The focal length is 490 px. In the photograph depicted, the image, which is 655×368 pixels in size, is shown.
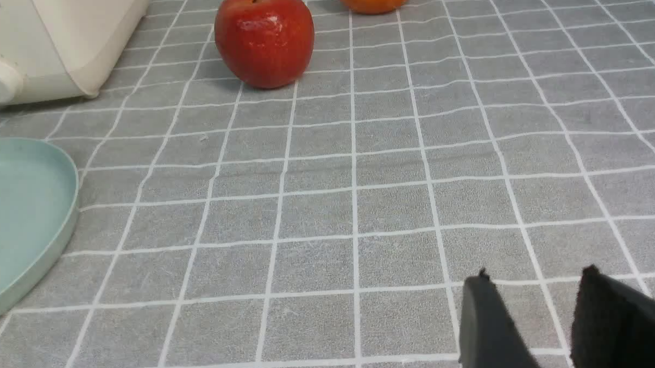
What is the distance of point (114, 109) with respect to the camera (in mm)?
433

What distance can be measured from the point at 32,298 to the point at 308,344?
0.17 metres

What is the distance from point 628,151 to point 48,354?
361mm

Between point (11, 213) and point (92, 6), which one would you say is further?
point (92, 6)

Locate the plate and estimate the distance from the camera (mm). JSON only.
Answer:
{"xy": [21, 216], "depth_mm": 339}

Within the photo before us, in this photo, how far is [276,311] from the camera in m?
0.26

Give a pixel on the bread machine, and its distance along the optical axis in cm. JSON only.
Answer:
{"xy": [54, 37], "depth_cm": 37.8}

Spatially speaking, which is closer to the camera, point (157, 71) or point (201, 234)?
point (201, 234)

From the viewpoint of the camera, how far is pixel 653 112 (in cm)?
34.3

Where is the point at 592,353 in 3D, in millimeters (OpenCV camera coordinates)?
(55, 35, 100)

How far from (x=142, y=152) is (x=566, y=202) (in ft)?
0.98

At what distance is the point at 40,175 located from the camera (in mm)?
368

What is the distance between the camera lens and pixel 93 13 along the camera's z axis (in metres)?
0.42

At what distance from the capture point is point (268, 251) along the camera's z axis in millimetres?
293

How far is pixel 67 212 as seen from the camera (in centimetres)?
33.4

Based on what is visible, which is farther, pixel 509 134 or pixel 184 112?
pixel 184 112

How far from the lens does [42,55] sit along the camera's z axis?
38.7 centimetres

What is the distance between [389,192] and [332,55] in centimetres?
19.9

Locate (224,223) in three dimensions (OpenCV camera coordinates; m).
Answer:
(-0.065, 0.025, 0.315)
